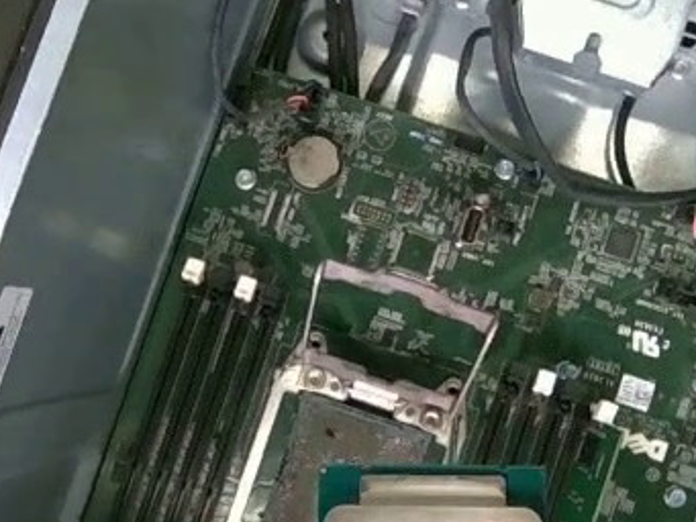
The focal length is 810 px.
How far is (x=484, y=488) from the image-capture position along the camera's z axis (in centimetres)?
16.5

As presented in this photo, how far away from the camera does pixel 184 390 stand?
1.020 ft

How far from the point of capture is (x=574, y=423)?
301 mm

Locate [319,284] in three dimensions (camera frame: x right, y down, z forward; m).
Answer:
(-0.011, 0.009, 0.310)

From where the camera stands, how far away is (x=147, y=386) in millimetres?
317

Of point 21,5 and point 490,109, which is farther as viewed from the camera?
point 490,109

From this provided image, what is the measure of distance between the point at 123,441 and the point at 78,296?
90mm

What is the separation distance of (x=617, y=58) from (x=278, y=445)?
183 mm

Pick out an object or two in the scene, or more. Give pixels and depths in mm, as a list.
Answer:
- dull-metal cpu cover (405, 323): 311 mm

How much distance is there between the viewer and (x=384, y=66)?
0.33m

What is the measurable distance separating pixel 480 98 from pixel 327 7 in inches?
2.86

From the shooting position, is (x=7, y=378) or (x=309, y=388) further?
(x=309, y=388)

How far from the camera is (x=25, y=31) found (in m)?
0.17

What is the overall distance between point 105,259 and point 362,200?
0.10 m

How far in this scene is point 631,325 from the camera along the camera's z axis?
1.004 feet

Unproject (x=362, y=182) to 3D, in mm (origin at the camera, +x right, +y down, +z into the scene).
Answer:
(6, -30, 317)

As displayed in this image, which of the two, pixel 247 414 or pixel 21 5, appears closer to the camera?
pixel 21 5

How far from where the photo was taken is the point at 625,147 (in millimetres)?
324
